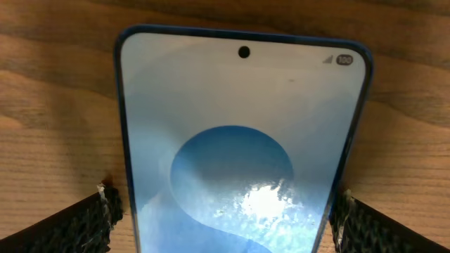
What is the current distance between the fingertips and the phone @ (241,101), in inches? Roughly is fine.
About 2 inches from the phone @ (241,101).
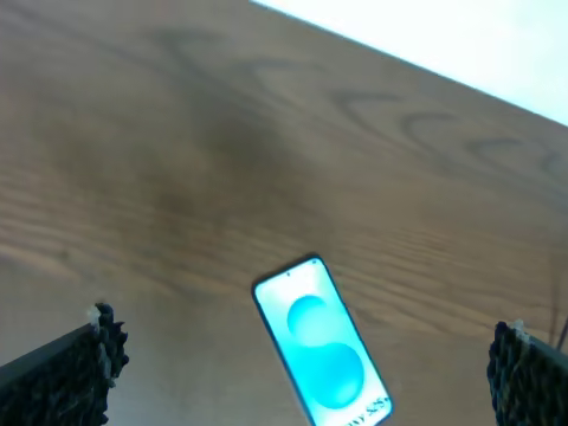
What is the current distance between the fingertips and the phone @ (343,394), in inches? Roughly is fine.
About 11 inches from the phone @ (343,394).
